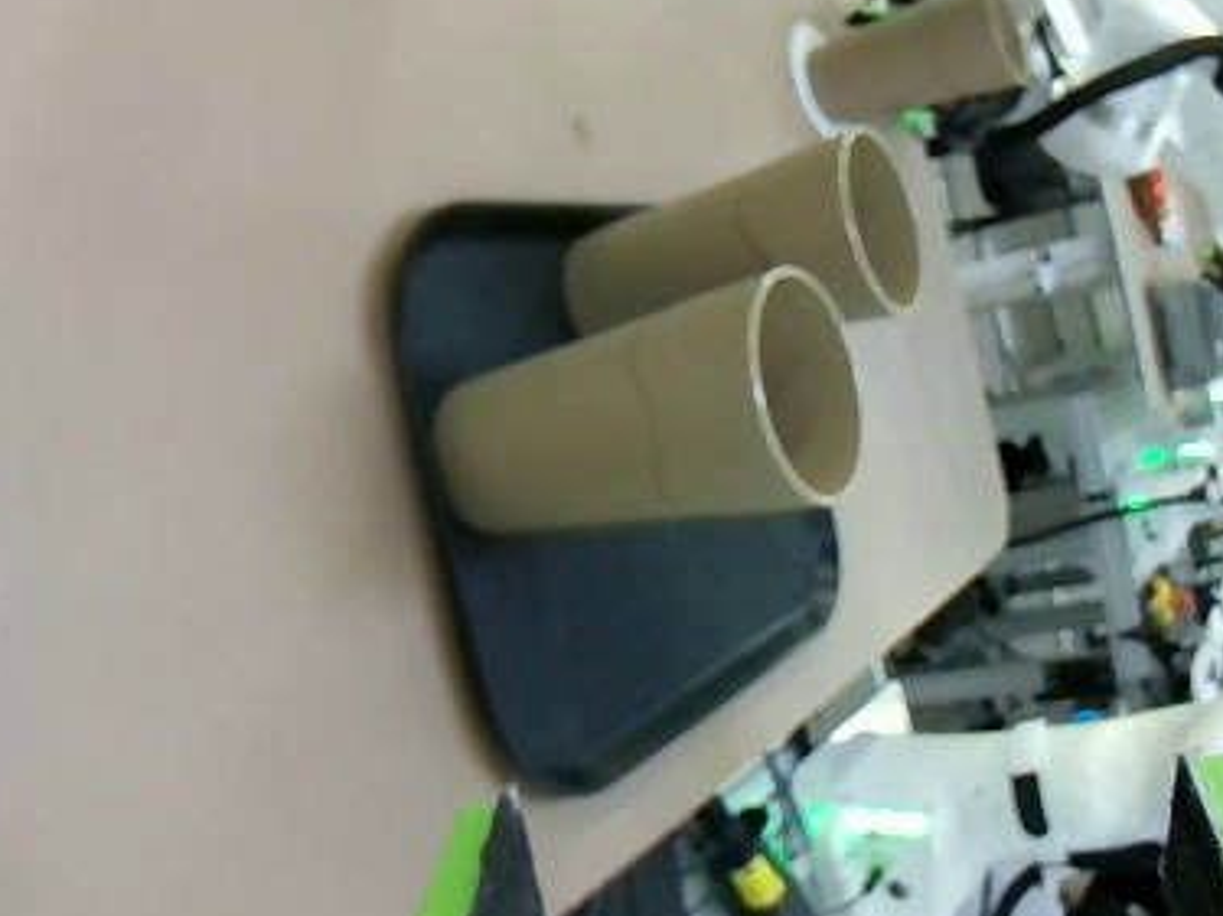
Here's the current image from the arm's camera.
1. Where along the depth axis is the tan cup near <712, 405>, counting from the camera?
392 mm
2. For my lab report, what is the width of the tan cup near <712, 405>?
71 mm
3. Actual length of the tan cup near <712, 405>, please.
167 mm
